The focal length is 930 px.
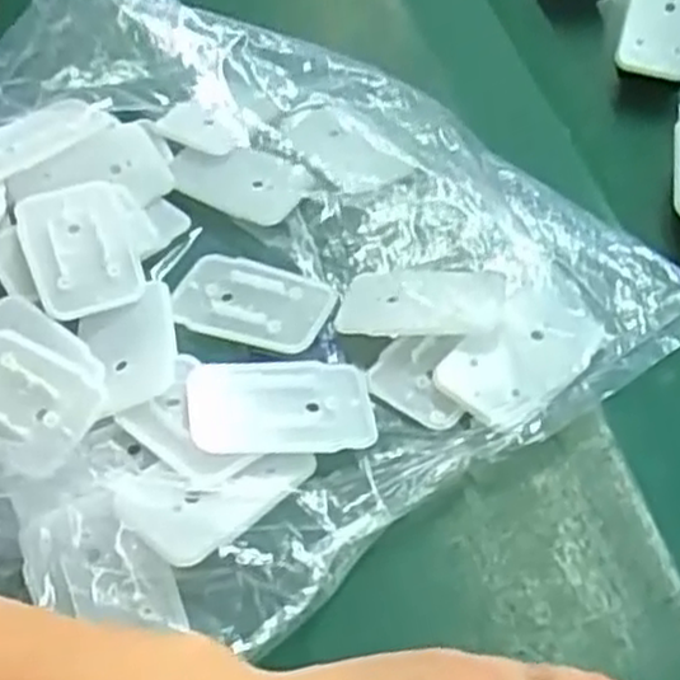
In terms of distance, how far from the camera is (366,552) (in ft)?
1.069

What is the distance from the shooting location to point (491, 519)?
1.104ft

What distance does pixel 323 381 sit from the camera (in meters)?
0.368

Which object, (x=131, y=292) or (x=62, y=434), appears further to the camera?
(x=131, y=292)

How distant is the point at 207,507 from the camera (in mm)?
328

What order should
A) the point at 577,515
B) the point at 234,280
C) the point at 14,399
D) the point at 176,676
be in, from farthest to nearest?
1. the point at 234,280
2. the point at 14,399
3. the point at 577,515
4. the point at 176,676

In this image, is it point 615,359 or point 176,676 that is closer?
point 176,676

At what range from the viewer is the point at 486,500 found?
342mm

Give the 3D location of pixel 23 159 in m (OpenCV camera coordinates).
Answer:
(-0.143, -0.082, 0.427)

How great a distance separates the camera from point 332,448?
0.351 metres

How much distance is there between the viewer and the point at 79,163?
425mm

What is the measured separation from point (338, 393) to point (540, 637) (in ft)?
0.385

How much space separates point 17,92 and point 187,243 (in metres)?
0.117

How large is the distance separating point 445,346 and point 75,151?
0.633 feet

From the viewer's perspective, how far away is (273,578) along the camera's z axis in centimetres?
31.7

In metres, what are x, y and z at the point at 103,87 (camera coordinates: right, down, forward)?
(-0.116, -0.125, 0.464)

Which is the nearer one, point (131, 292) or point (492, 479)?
point (492, 479)

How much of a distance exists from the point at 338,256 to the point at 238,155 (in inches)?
2.86

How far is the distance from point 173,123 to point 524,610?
11.28 inches

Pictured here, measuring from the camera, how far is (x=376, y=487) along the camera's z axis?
12.89 inches

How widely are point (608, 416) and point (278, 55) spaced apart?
20.5cm

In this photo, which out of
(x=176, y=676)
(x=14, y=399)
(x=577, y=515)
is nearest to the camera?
(x=176, y=676)

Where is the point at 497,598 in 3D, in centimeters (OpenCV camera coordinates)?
(5.4, 8.8, 31.7)
